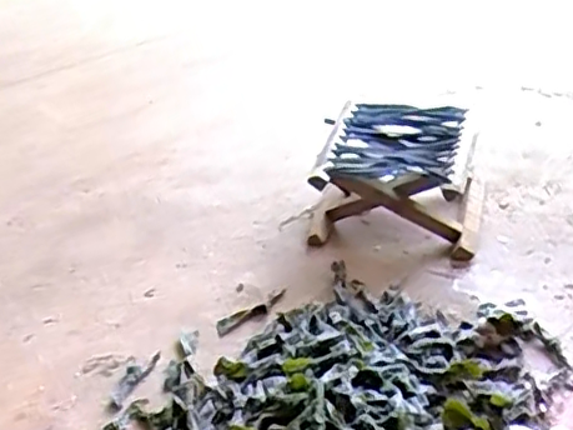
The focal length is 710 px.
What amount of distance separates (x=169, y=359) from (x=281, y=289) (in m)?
0.197

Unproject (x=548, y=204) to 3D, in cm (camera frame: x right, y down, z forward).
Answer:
(43.6, -1.8, 118.7)

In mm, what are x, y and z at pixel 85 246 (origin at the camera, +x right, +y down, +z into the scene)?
(-337, 53, 1194)

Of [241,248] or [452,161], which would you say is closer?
[452,161]

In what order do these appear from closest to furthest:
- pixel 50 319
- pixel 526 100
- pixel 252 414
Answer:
pixel 252 414
pixel 50 319
pixel 526 100

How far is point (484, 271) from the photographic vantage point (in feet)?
3.432

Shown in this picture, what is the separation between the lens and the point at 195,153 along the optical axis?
142.2 centimetres

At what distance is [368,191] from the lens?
1087mm

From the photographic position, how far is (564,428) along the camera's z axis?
44.0 centimetres

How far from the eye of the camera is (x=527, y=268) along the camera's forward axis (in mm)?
1042

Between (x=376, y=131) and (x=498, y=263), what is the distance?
28.1 cm

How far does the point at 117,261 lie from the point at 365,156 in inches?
16.90

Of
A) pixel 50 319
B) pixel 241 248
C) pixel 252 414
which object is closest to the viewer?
pixel 252 414

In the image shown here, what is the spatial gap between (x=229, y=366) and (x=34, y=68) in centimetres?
112.4

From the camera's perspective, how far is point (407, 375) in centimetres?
80.3

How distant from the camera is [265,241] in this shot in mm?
1157

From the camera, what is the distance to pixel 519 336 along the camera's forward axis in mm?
911

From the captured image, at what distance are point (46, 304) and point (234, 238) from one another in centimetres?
30.8

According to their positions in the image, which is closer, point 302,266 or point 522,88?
point 302,266

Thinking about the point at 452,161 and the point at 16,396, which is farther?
the point at 452,161

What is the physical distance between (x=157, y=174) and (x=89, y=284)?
12.70 inches

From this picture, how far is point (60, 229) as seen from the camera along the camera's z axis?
1259mm

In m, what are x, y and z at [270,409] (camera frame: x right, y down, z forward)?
(-0.018, 0.211, 0.774)
